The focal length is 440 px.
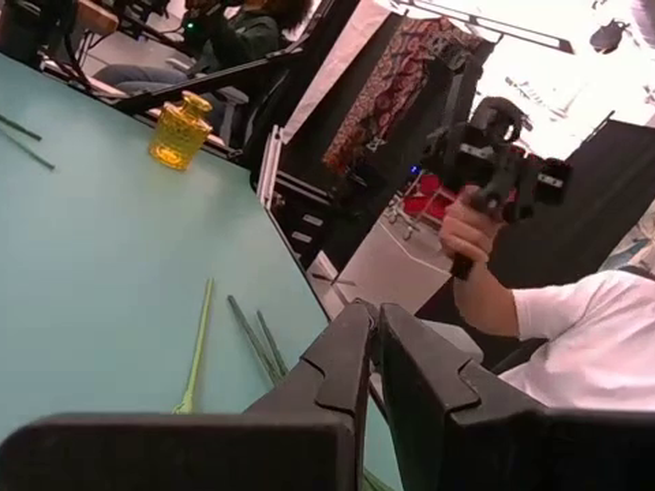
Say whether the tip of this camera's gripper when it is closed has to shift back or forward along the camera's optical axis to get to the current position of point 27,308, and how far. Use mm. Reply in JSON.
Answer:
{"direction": "forward", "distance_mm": 194}

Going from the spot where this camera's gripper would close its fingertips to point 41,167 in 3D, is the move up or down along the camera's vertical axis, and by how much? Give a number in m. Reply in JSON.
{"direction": "up", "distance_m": 0.100}

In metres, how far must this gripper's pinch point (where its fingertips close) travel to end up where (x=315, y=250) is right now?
0.845

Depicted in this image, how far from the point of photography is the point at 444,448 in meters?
0.061

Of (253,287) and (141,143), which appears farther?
(141,143)

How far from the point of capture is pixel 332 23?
71.7 centimetres

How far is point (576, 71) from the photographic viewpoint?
276.0cm

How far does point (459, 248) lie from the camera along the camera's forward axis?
48.0 cm

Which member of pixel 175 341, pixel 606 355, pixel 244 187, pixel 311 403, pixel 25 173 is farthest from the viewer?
pixel 244 187

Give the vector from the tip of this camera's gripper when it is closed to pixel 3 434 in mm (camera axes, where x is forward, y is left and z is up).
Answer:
(119, 180, -77)

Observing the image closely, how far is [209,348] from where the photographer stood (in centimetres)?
37.5

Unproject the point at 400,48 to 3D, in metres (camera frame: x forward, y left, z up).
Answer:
(3.265, -0.542, 1.460)

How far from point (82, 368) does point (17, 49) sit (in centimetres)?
53.5

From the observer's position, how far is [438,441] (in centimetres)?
6.2

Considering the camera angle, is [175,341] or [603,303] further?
[603,303]

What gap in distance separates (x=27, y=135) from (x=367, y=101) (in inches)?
121.94

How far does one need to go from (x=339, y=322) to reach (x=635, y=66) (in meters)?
3.320

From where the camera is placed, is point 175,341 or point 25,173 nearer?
point 175,341

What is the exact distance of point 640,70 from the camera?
2597mm

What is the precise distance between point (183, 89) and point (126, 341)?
1.604 ft

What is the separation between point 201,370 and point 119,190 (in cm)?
26.5

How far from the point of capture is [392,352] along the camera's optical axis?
86 mm

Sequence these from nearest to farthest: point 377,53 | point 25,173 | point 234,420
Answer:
point 234,420 → point 25,173 → point 377,53

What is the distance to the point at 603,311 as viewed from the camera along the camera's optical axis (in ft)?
1.990

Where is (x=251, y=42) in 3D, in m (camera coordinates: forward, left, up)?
(0.725, 0.123, 0.331)

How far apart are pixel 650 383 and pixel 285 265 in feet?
1.573

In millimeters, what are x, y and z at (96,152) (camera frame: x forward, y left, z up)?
(550, 285, 115)
